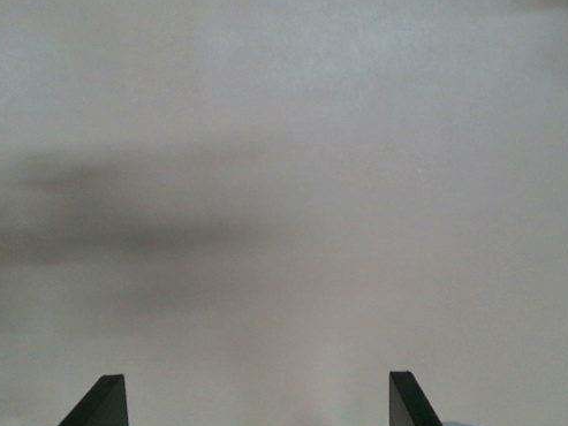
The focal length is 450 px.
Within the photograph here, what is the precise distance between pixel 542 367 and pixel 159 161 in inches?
26.07

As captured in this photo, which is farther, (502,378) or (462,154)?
(502,378)

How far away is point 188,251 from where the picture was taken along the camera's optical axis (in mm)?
642

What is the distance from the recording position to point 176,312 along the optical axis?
669 millimetres

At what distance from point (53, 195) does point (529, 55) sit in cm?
66.2

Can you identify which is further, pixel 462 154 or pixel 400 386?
pixel 462 154

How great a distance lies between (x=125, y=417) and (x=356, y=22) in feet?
1.737

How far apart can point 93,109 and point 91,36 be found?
0.300ft

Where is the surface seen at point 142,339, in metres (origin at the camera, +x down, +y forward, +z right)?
(0.194, 0.681, -0.217)

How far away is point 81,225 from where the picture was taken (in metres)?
0.633

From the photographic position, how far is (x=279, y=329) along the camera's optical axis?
676 mm

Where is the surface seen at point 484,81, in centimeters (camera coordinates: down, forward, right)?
(-17.2, 57.6, 26.1)

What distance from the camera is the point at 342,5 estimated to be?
0.553 meters

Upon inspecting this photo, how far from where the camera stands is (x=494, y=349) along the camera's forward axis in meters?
0.683

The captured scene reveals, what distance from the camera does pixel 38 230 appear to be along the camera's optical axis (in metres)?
0.635

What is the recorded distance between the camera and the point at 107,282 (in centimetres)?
65.6

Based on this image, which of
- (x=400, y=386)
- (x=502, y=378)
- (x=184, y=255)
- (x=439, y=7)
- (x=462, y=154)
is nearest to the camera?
(x=400, y=386)

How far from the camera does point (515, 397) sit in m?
0.707

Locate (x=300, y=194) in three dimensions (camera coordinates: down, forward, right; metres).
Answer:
(-0.026, 0.618, 0.022)

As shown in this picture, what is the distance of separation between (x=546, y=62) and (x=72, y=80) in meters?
0.614

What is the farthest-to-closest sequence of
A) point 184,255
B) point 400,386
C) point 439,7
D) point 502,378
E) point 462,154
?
1. point 502,378
2. point 184,255
3. point 462,154
4. point 439,7
5. point 400,386

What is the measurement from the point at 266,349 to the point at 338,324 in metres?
0.117

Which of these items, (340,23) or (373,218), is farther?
(373,218)
